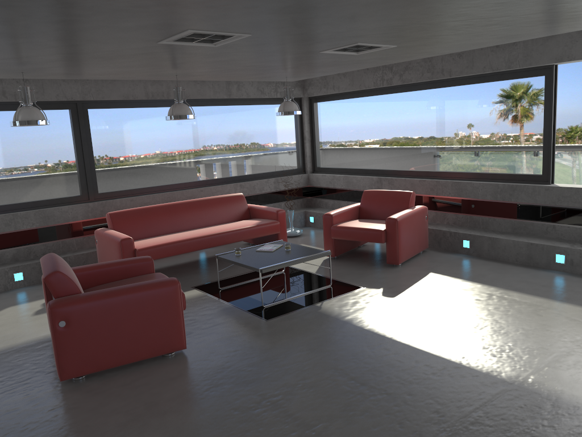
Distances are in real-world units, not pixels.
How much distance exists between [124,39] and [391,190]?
458cm

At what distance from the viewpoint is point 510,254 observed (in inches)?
257

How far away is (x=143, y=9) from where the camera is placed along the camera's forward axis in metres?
3.06

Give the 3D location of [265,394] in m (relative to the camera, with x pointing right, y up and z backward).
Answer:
(-0.18, -1.27, -3.64)

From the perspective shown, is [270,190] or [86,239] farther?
[270,190]

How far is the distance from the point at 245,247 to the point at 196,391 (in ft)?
15.2

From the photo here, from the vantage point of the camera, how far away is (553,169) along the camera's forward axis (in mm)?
6518

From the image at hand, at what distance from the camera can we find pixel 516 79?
6692 mm

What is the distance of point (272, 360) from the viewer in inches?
164

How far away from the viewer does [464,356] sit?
4042 mm

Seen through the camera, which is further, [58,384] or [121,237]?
[121,237]

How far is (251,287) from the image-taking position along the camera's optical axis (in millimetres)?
6154

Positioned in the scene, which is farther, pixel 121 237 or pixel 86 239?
pixel 86 239

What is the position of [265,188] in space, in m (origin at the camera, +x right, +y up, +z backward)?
(-0.49, 0.56, -9.46)

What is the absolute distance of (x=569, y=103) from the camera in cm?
2046

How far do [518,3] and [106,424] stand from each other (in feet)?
13.3

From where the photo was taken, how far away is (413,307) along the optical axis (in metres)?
5.17

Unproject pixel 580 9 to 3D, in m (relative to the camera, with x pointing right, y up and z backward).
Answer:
(2.22, 1.60, -3.86)

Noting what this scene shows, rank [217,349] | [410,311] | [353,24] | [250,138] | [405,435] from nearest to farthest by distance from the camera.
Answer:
[405,435] < [353,24] < [217,349] < [410,311] < [250,138]

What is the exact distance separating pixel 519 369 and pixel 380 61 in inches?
160

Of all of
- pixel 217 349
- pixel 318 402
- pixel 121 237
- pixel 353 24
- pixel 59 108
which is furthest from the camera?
pixel 59 108

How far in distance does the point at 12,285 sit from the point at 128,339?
3495mm

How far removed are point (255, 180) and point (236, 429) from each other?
6.51 meters
